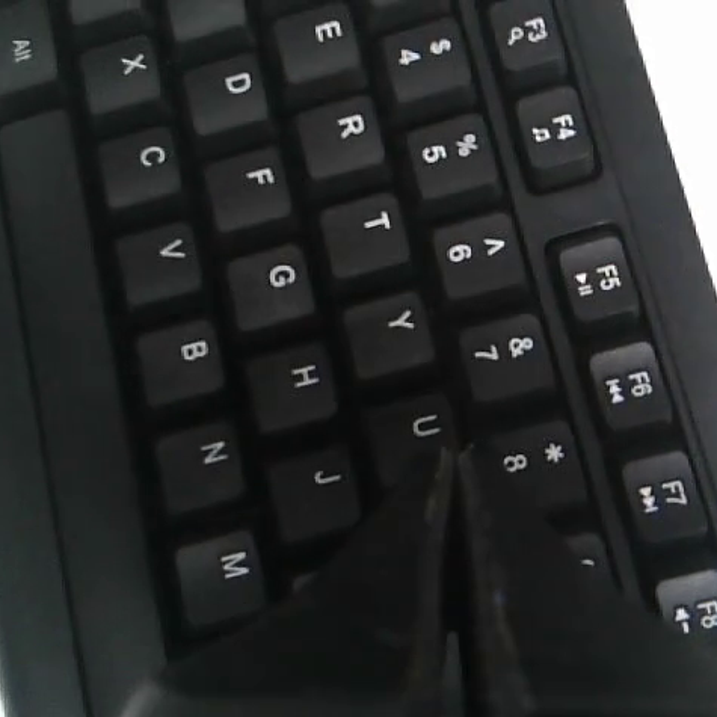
In the photo, the key at pixel (200,459) is found to the left of the gripper.
From the lens, the key at pixel (200,459) is about 0.131 meters away.
Expressed in the hand's own frame, the displacement to the keyboard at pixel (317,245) is 0.025 meters left, 0.041 meters up and 0.033 meters forward.
